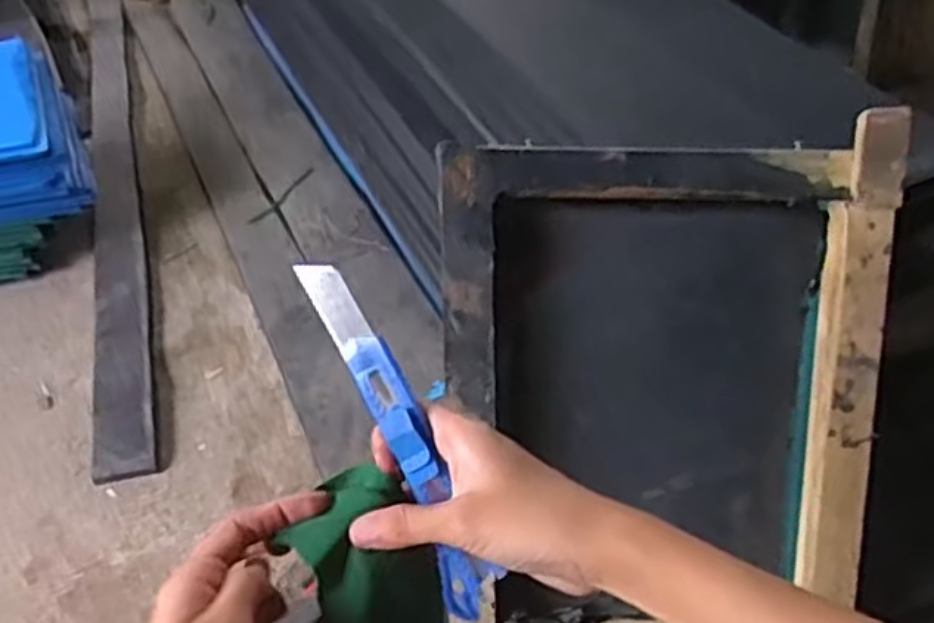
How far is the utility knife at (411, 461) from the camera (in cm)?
39.5
